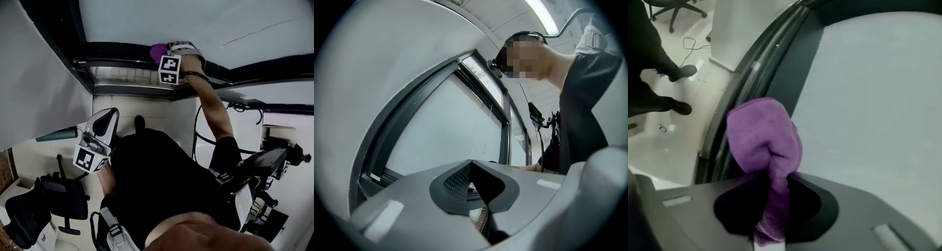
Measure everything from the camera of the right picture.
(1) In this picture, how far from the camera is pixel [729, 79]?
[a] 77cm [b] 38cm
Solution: [a]
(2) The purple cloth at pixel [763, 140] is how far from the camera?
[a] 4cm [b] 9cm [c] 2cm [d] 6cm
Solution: [b]
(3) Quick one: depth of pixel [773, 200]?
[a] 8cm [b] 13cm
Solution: [a]
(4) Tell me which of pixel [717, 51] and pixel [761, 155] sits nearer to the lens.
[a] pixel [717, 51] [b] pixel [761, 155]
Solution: [b]
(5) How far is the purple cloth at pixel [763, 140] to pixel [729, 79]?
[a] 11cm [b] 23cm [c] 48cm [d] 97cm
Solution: [d]
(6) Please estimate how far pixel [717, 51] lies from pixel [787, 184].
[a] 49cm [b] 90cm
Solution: [b]
